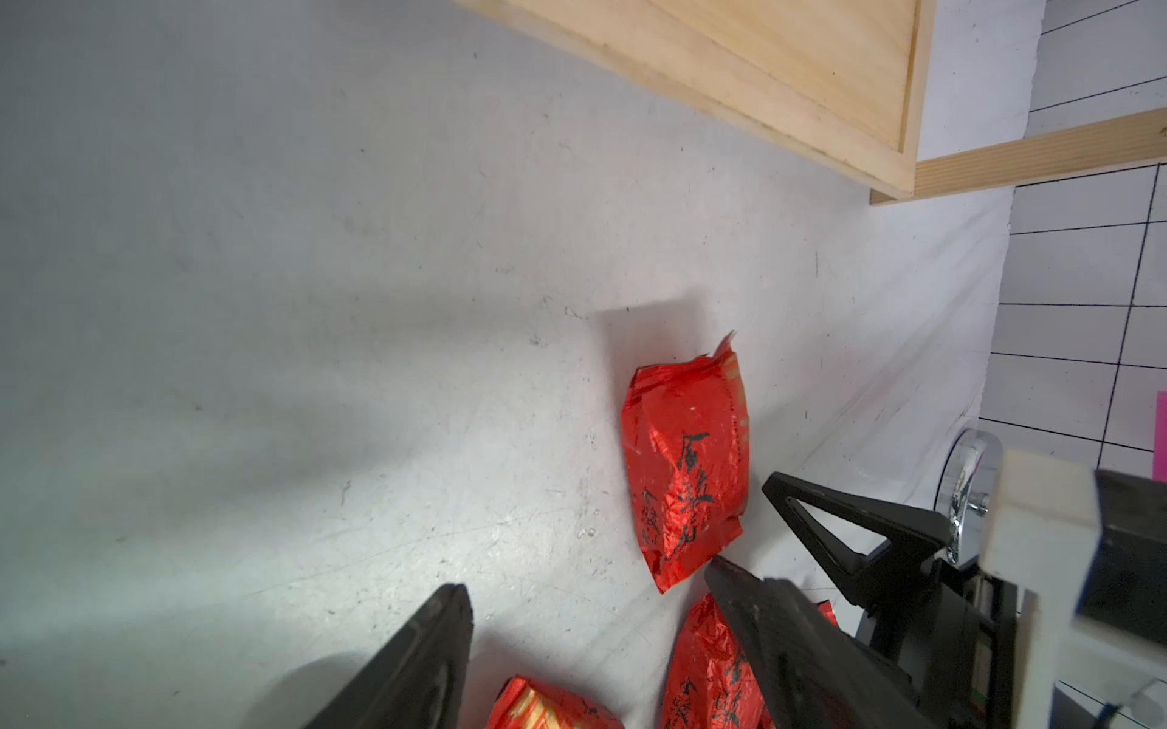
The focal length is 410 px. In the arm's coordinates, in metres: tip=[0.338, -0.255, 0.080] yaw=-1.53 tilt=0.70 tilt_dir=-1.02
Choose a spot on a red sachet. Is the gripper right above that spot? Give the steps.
Red sachet: pixel (682, 416)
Where the gripper would land: (502, 499)
Error right in the image ≈ 0.063 m
Error up in the image ≈ 0.023 m
Image right, in the arm's axes = (cos(yaw), sin(yaw)) = (cos(-1.53), sin(-1.53)) = (0.041, -0.999)
Image up, in the arm's axes = (-sin(yaw), cos(yaw)) = (0.999, 0.041)
Move = error right · image right + error up · image up = 0.063 · (0.041, -0.999) + 0.023 · (0.999, 0.041) = (0.026, -0.062) m
Goal = tip + move = (0.338, -0.255) + (0.026, -0.062) = (0.364, -0.317) m
Length of the move = √(0.026² + (-0.062)²) = 0.067 m
Lined up (within 0.02 m)? 0.067 ≥ 0.02, so no
